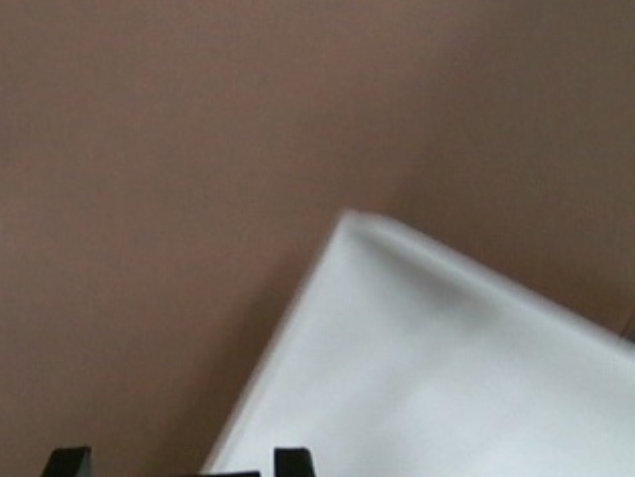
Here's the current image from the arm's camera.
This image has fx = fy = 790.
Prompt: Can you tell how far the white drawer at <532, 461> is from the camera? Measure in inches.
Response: 13.2 inches.

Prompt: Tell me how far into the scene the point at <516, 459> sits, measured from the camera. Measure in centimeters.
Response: 33.4 centimeters.

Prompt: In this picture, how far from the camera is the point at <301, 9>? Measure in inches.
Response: 11.6 inches.

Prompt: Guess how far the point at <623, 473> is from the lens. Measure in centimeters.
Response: 33.5 centimeters.

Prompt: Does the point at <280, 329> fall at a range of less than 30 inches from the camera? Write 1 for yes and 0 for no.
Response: 1

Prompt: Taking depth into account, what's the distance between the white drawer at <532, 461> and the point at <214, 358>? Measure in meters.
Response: 0.137 meters.

